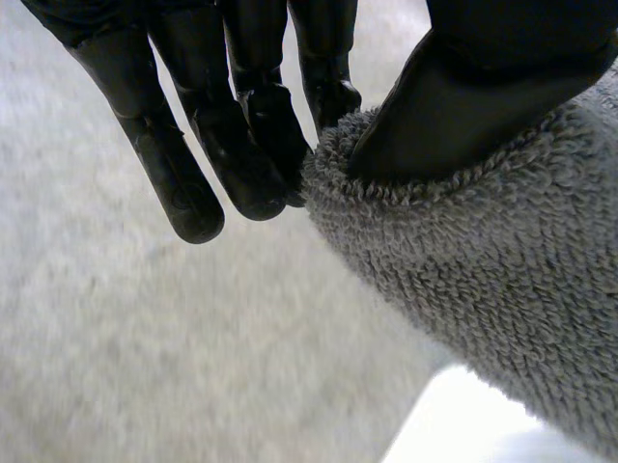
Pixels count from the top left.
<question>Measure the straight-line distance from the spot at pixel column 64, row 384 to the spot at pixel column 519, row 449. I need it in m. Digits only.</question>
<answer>0.636</answer>
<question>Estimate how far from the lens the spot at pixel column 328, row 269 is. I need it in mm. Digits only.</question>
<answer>871</answer>
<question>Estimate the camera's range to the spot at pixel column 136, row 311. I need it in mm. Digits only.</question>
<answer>633</answer>
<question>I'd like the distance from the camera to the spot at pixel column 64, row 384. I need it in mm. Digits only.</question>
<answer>539</answer>
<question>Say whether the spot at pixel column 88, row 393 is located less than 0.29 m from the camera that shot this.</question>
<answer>no</answer>
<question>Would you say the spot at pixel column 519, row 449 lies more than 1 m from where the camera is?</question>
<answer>no</answer>
